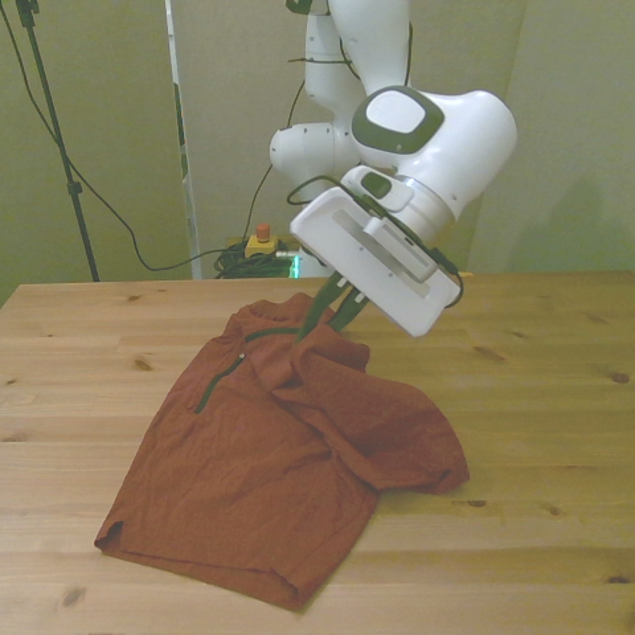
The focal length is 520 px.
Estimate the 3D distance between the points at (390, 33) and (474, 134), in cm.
24.0
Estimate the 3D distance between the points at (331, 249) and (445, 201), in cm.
12.8
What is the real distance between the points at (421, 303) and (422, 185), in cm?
13.0
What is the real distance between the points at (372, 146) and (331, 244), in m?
0.126
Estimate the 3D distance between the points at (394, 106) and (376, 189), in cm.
10.4
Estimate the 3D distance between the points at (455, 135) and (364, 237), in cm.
14.0
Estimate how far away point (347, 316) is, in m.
0.590
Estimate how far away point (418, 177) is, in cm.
55.2
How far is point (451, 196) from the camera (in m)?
0.548
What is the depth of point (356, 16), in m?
0.674
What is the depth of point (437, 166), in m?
0.550
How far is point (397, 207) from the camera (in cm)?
54.8
